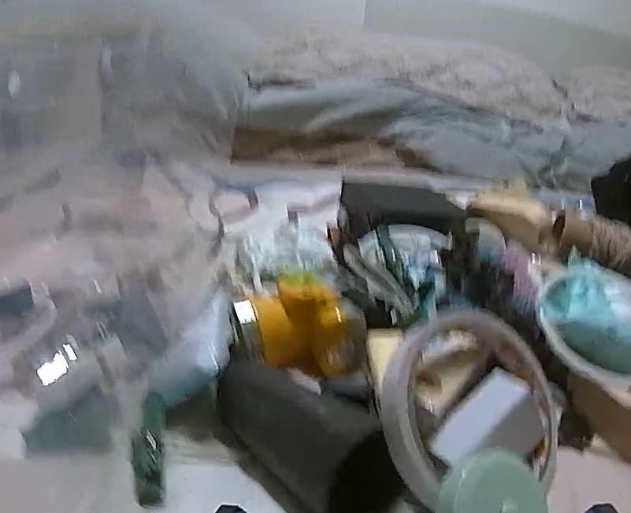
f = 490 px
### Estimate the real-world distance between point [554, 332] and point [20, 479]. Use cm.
26.5 cm

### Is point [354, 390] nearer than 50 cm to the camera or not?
Yes

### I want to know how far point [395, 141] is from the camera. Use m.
0.851 m

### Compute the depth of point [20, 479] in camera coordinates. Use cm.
17.8 cm

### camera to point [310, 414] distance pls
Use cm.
17.6 cm

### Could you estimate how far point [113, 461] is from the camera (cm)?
19.5 cm

